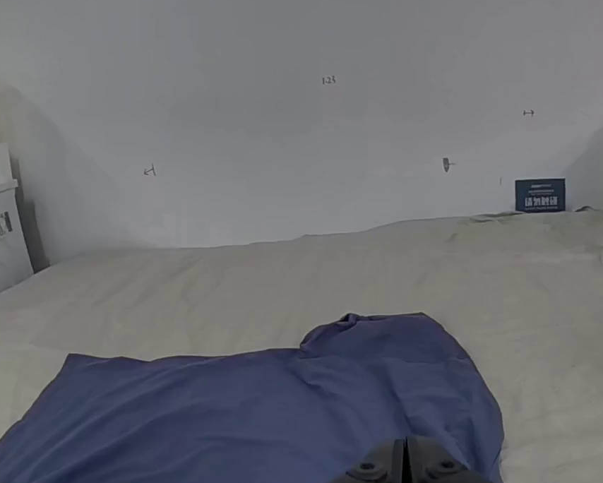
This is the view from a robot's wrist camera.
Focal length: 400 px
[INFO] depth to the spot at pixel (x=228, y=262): 1073 mm.
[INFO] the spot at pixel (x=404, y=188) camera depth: 1206 mm.
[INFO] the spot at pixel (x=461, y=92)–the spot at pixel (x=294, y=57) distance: 522 mm.
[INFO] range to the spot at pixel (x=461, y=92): 1096 mm.
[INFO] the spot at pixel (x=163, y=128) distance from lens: 1312 mm.
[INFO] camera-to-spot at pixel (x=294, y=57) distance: 1170 mm.
